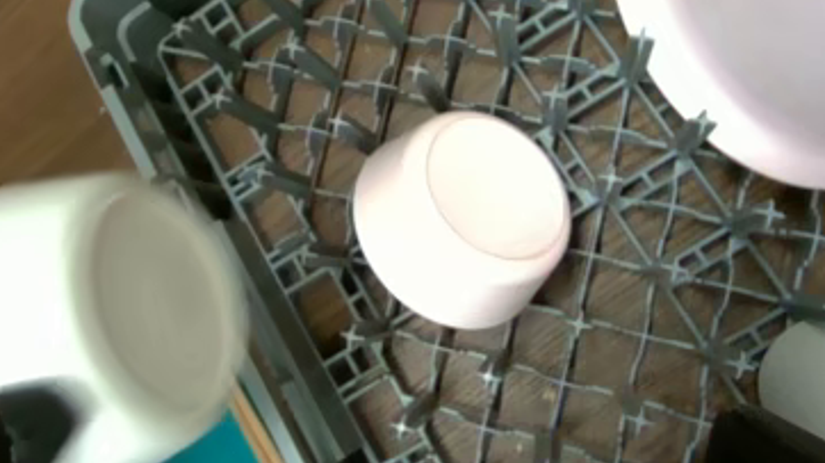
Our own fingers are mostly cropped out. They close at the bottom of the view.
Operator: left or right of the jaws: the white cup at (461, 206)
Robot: right
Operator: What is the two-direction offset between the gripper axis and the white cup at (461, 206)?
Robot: right: 4.8 centimetres, then down: 9.6 centimetres
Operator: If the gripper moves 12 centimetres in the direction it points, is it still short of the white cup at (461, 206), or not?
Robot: yep
